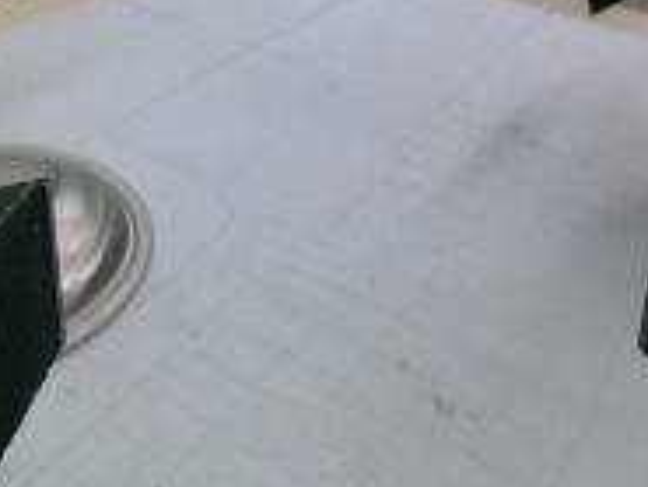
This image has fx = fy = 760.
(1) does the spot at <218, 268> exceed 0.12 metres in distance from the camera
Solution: yes
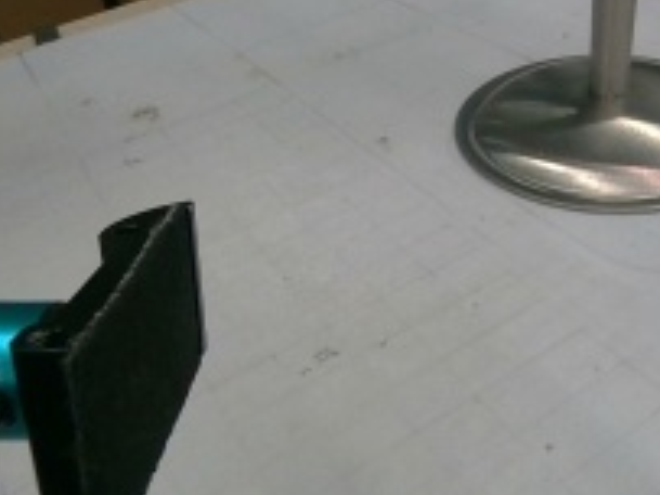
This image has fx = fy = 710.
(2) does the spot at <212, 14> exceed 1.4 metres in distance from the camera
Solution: no
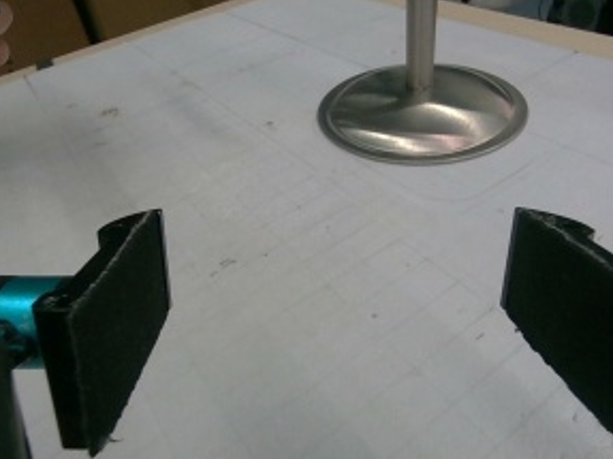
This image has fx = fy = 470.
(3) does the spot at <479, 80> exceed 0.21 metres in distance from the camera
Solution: yes
